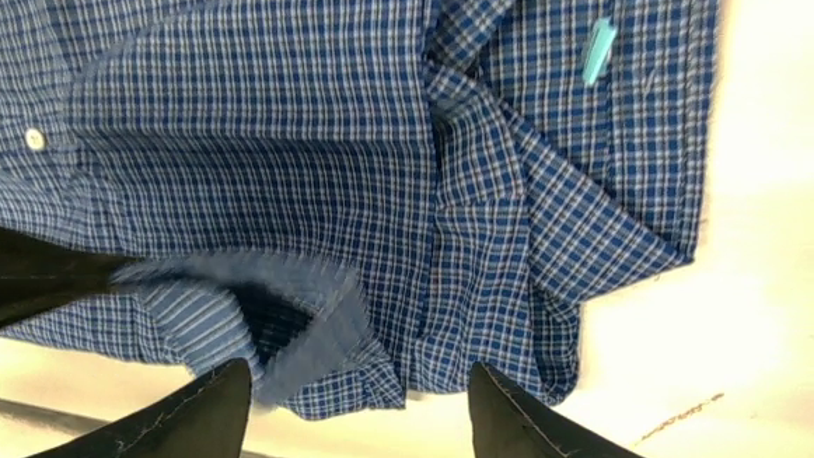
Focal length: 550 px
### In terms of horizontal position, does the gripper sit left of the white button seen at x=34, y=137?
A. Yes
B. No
B

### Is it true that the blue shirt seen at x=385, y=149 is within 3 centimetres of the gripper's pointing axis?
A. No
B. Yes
B

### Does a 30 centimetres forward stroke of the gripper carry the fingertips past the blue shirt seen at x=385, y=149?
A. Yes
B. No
A

